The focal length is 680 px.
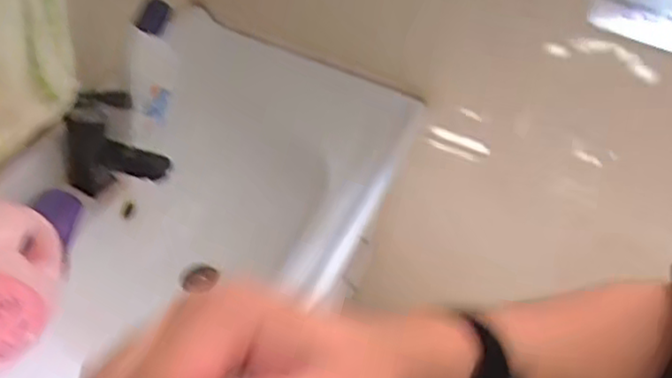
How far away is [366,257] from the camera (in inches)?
55.56

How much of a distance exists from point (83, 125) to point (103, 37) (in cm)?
17.0

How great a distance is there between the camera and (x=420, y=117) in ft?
4.438

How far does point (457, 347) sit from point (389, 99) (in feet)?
3.370

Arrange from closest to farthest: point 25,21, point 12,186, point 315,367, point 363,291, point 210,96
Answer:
point 315,367 → point 25,21 → point 12,186 → point 210,96 → point 363,291

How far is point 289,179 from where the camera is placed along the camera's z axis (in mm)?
1394

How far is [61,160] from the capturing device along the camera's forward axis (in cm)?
100.0

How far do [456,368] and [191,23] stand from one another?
115.3 centimetres

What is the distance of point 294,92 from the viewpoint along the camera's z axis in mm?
1348

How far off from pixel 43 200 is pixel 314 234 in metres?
0.630

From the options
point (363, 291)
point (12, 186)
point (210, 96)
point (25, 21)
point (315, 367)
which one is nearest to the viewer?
point (315, 367)

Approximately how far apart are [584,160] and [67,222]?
1.639 metres

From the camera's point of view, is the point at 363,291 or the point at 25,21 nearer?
the point at 25,21

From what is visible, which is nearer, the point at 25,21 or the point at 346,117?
the point at 25,21

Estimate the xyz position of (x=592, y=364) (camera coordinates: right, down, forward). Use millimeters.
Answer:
(135, 92, 356)

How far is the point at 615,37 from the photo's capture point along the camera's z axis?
1.065m

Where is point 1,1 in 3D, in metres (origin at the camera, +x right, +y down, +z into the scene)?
(-0.359, -0.201, 0.727)

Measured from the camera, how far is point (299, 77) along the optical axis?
1321 millimetres

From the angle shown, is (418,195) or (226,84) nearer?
(226,84)

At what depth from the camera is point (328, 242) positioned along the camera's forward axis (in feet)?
4.912

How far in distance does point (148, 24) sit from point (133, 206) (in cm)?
29.0

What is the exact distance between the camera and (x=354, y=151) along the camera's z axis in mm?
1371

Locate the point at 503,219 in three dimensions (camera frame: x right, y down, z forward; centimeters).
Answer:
(41.1, 7.5, 166.2)
